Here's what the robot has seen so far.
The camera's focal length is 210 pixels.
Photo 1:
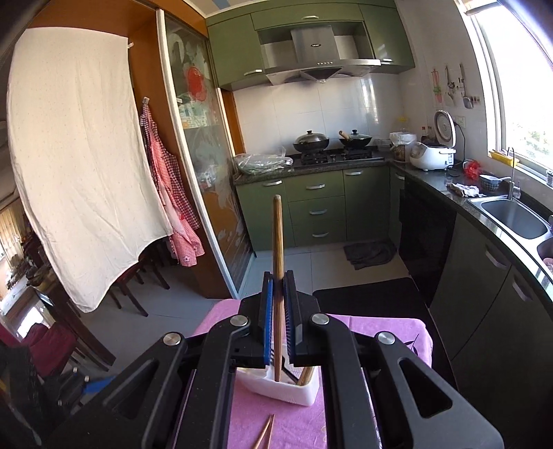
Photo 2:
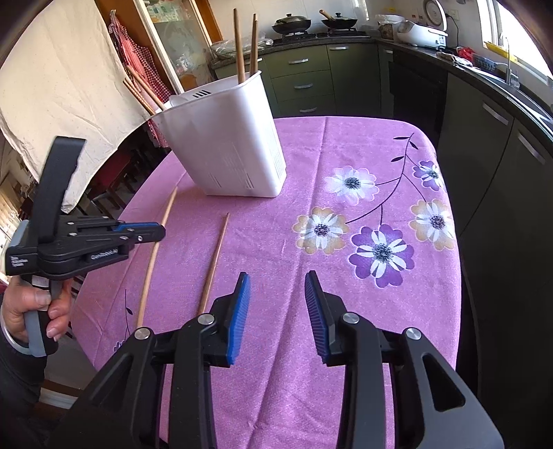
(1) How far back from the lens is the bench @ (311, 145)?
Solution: ~0.34 m
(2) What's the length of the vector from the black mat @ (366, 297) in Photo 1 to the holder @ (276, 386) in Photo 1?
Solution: ~1.30 m
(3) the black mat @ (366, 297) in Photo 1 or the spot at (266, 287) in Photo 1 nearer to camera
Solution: the spot at (266, 287) in Photo 1
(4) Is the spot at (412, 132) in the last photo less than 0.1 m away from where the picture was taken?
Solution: no
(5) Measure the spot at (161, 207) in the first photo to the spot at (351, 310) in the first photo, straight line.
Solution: ~1.37 m
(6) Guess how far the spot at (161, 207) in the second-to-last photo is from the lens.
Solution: ~1.11 m
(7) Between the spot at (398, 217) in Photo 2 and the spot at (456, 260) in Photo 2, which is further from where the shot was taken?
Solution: the spot at (398, 217) in Photo 2
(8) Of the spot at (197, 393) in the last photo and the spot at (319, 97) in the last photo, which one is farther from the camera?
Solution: the spot at (319, 97) in the last photo
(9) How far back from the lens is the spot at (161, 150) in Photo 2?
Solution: ~1.97 m
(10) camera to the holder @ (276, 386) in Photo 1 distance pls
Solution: ~0.25 m
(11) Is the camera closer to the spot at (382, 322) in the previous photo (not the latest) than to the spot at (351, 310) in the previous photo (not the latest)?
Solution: yes
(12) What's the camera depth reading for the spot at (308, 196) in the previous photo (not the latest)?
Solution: ~1.70 m
